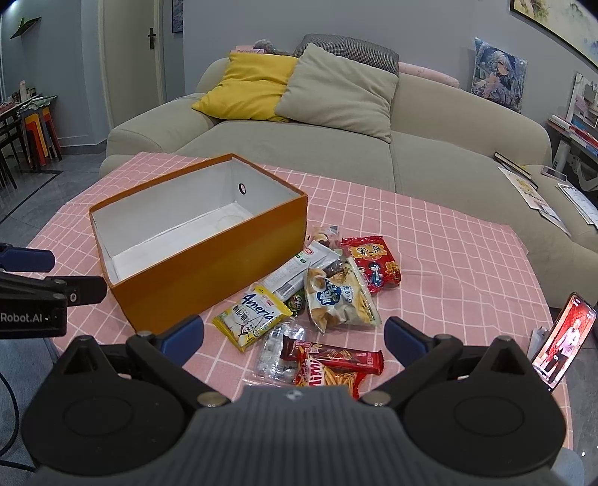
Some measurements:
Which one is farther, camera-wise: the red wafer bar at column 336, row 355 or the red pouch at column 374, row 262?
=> the red pouch
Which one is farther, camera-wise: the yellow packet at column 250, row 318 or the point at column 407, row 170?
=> the point at column 407, row 170
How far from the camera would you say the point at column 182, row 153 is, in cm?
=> approx. 82.8 cm
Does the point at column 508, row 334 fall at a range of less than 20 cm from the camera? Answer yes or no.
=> no
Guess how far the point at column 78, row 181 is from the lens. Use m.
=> approx. 1.520 m
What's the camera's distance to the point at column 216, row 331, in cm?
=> approx. 35.7 cm
